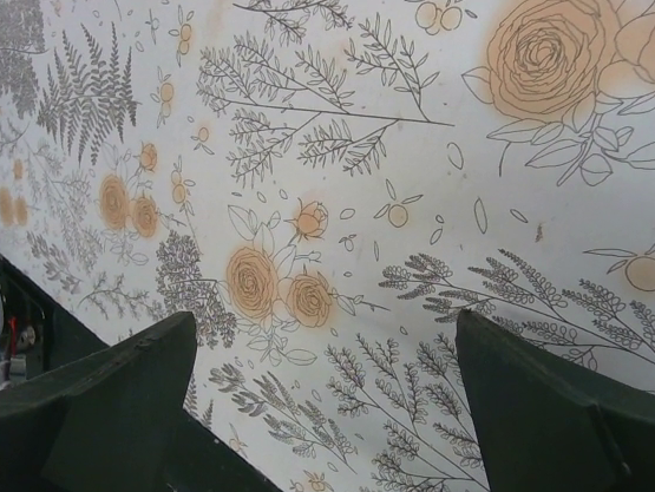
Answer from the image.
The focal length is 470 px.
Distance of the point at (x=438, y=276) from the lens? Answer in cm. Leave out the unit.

18

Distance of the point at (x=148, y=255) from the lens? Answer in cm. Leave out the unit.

31

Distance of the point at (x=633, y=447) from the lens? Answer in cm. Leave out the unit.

6

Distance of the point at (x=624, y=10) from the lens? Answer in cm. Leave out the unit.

14

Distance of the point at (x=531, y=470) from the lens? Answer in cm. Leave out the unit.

9

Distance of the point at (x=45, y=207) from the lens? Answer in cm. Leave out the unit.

41

